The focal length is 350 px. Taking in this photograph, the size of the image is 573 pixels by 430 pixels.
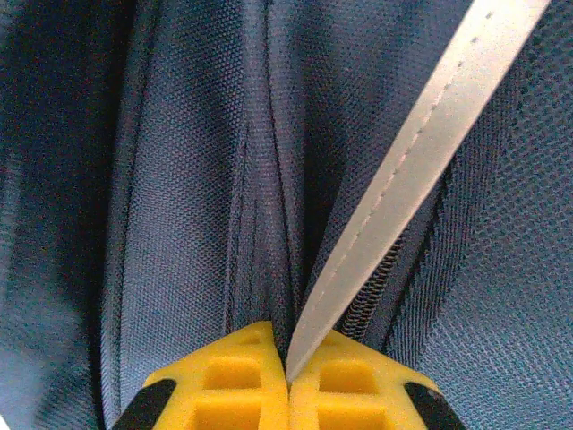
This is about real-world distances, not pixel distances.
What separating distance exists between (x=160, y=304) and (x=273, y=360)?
0.042 metres

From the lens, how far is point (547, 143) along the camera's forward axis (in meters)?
0.073

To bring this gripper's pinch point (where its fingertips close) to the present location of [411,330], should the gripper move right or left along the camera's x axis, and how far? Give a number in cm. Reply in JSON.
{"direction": "right", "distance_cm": 3.1}

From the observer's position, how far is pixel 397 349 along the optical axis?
0.090 metres

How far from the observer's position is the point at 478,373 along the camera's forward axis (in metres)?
0.089

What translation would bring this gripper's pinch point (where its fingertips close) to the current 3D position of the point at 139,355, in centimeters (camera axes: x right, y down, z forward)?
(-4.4, 0.8, 0.9)

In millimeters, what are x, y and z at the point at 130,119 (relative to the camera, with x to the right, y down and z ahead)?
(-40, -24, 90)

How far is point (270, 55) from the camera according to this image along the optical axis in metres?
0.075

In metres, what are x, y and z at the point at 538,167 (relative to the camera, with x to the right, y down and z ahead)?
(0.055, -0.010, 0.075)

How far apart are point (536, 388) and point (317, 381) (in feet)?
0.204

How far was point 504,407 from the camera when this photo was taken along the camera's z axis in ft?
0.296

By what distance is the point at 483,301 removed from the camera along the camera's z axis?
0.281 ft

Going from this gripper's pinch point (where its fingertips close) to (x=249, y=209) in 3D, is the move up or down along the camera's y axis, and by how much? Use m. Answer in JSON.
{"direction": "up", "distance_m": 0.035}

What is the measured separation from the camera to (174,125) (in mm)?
86

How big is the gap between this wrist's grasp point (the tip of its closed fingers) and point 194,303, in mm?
28

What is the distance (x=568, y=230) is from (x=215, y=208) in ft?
0.268

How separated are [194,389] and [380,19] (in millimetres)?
81

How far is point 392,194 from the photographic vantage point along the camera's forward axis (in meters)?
0.062

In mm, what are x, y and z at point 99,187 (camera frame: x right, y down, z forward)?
(-52, -8, 98)

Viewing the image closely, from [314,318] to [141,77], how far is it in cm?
7.1

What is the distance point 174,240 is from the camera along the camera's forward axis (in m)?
0.092
